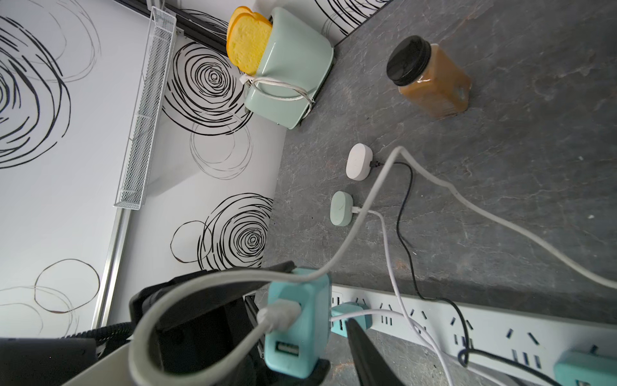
1. xyz of the long white power strip relative to the camera, in centimeters, axes x forward, y right, z down.
18.3, 16.4, 10.3
